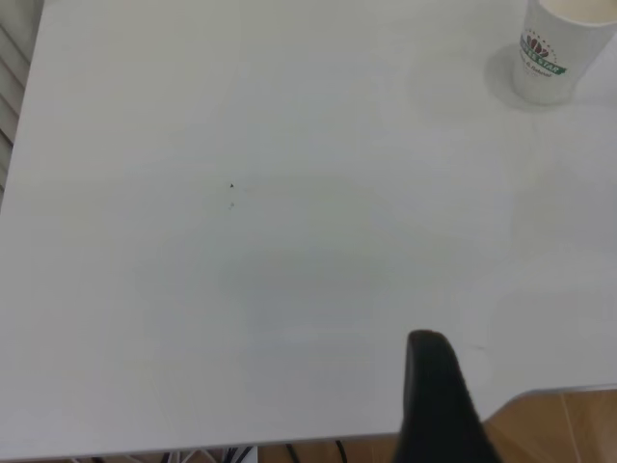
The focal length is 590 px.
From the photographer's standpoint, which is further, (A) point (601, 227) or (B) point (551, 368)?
(A) point (601, 227)

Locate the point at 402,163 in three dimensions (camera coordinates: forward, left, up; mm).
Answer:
(565, -83, 72)

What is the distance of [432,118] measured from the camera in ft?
1.920

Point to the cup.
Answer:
[559, 49]

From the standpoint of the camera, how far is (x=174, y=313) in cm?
51.1

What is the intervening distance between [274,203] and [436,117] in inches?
7.20

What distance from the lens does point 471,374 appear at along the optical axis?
1.572ft

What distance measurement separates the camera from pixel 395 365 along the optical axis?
48.4cm

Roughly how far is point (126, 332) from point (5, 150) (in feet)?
0.844

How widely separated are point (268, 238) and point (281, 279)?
0.042 metres

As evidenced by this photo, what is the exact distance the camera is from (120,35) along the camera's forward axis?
2.123ft

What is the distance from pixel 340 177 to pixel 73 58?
12.62 inches

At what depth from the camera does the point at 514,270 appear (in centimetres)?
51.5

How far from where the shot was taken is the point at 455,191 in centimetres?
55.0

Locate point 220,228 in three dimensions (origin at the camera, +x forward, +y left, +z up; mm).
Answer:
(544, 87, 10)

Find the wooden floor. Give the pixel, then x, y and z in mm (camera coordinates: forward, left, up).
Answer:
(569, 424), at (1373, -585, -430)

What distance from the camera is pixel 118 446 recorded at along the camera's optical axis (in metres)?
0.468

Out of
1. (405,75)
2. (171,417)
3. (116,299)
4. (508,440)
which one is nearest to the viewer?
(171,417)

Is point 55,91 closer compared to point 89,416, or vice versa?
point 89,416
